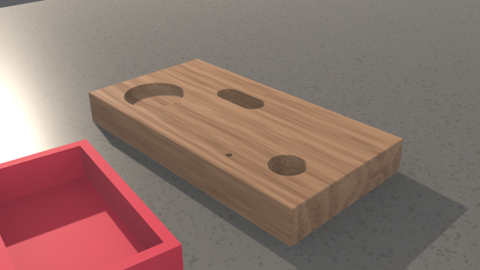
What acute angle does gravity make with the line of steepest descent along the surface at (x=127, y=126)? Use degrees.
0 deg
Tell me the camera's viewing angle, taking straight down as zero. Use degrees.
62 deg
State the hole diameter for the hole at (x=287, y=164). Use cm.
2.2 centimetres
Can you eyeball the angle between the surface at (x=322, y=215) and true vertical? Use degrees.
0 deg
